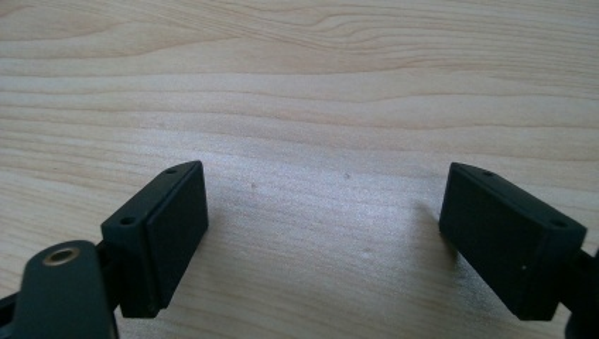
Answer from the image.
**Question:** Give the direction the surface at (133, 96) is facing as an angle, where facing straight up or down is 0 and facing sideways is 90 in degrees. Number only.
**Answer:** 0

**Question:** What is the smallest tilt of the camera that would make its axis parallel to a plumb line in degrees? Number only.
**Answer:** 28

